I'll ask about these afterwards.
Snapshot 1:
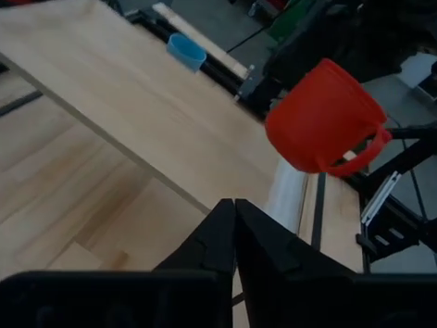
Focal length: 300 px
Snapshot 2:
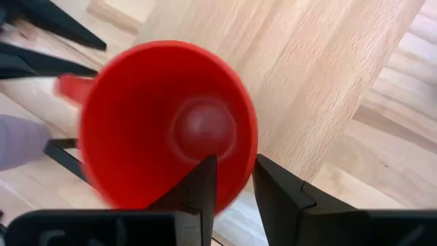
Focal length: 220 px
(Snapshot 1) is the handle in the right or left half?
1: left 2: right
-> 2
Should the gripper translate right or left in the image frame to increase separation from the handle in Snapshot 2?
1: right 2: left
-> 1
